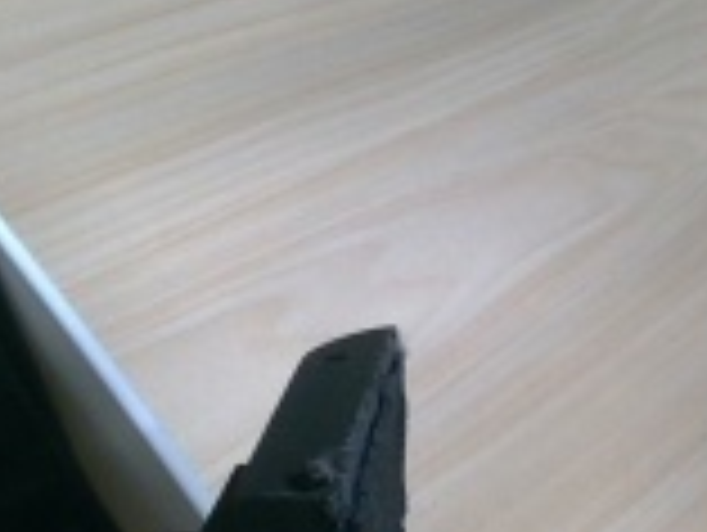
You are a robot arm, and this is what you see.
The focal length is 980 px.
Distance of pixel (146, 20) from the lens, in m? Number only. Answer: 0.346
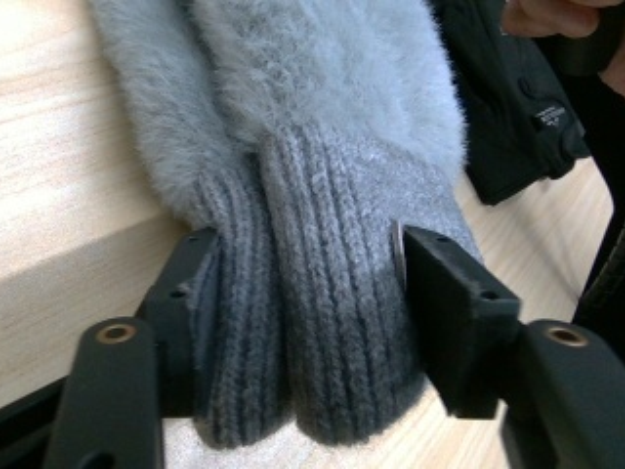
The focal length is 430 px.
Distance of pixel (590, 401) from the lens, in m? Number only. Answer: 0.054
